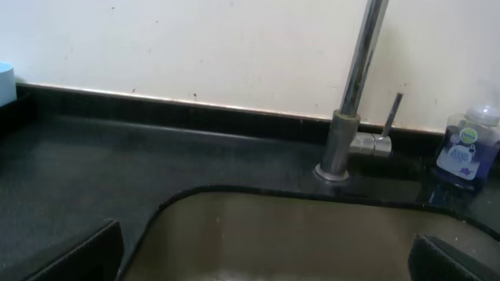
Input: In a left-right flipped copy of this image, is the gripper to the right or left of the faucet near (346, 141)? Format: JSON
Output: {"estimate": "right"}
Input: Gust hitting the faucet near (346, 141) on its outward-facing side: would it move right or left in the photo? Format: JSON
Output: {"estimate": "left"}
